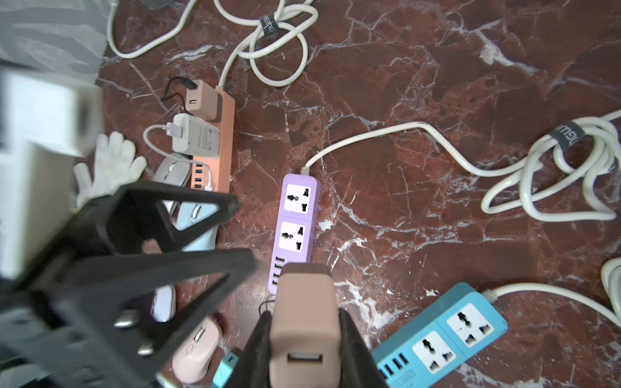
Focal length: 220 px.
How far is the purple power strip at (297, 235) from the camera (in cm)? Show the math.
True size ≈ 5.2 cm
Endpoints: (275, 232), (313, 238)
Size in the image = √((313 − 275)² + (238 − 232)²) = 38 px
Distance = focal length × true size / size in the image = 220 × 5.2 / 38 = 30.1 cm
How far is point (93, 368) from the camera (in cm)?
10.5
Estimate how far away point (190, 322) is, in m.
0.122
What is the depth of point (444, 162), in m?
0.284
